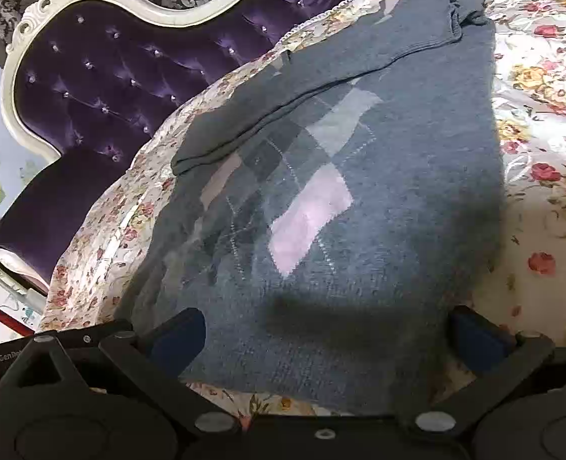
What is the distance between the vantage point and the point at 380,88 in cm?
25.5

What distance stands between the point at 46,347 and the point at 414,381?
114 mm

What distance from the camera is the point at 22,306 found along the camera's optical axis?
1073 mm

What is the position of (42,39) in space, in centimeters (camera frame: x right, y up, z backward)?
(-63.6, 47.9, -72.8)

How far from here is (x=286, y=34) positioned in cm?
66.6

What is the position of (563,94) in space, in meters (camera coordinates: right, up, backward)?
(0.176, 0.088, -0.178)

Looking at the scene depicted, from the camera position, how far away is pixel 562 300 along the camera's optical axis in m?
0.10

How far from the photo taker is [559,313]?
0.321ft

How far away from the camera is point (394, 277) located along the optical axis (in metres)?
0.15

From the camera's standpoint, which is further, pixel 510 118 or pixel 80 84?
pixel 80 84

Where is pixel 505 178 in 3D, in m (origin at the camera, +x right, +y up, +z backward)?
(0.099, 0.024, -0.146)

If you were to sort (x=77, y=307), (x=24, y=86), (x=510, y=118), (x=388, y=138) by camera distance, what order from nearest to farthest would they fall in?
(x=510, y=118) < (x=388, y=138) < (x=77, y=307) < (x=24, y=86)

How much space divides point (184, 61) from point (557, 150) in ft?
2.62

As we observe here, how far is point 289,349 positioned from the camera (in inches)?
6.46

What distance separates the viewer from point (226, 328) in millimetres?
199

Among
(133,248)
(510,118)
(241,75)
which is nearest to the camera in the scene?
(510,118)

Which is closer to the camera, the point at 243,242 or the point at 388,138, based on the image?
the point at 388,138

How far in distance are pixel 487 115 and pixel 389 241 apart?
0.289ft

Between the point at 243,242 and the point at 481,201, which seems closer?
the point at 481,201

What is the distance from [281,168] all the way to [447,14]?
213 millimetres

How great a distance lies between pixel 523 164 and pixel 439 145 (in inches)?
1.81

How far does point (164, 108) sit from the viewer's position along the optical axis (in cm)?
83.1

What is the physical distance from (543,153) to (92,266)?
60.3 cm
